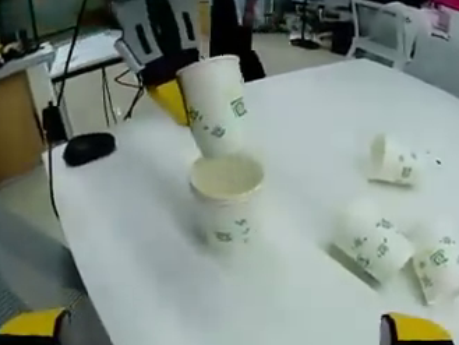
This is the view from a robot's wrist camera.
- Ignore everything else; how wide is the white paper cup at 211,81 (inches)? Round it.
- 2 in
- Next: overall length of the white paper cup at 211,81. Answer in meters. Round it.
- 0.08 m
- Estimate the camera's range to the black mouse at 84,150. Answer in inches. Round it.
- 18 in
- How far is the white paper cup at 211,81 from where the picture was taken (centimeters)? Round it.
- 24 cm
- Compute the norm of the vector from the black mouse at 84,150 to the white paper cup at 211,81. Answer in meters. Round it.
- 0.32 m
